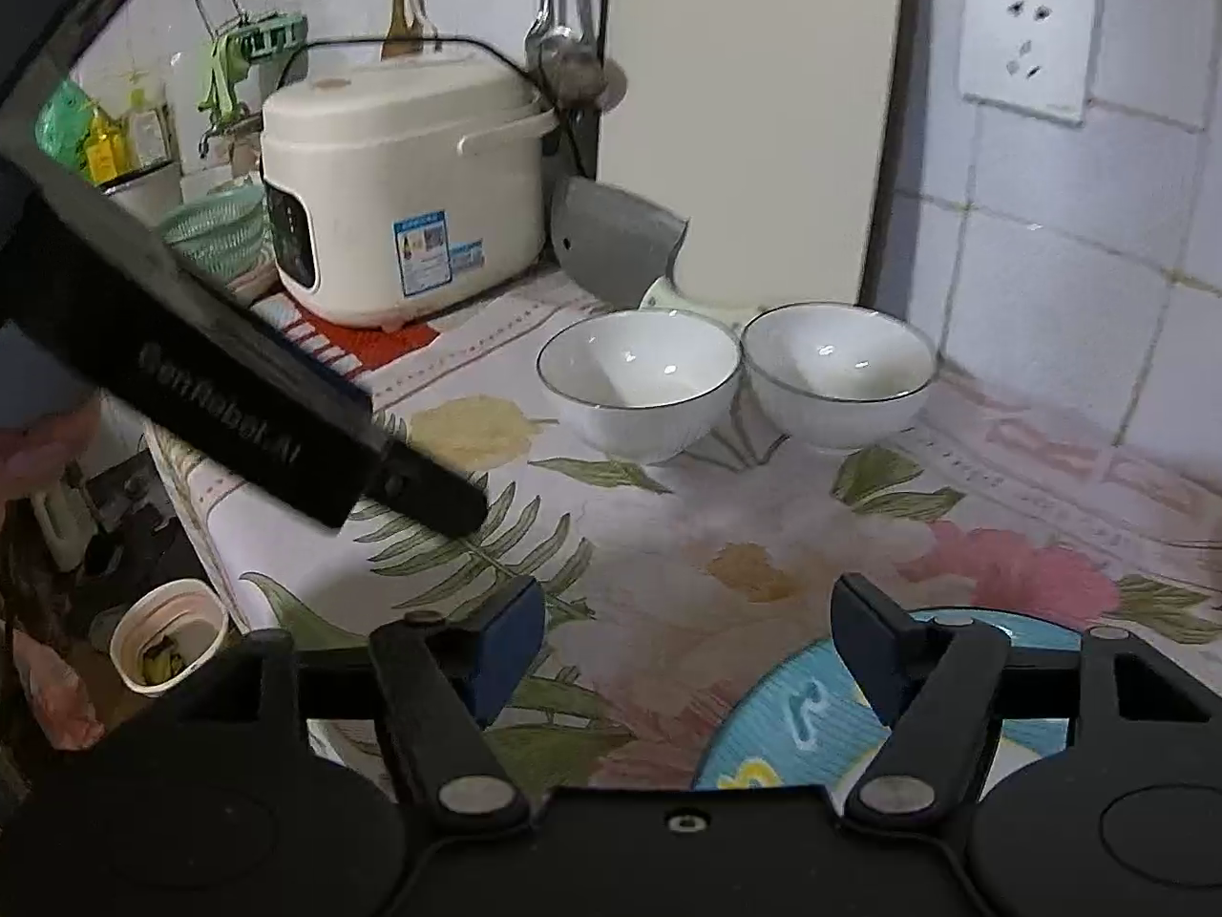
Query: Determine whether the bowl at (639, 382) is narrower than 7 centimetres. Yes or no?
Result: No.
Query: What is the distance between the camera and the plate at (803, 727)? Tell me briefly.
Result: About 23.9 centimetres.
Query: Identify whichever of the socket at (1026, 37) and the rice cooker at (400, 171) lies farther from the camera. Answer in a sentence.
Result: The more distant is the rice cooker.
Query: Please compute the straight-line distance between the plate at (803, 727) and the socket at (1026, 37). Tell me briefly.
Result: About 40.5 centimetres.
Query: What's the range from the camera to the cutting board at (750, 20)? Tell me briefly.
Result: About 44.9 centimetres.
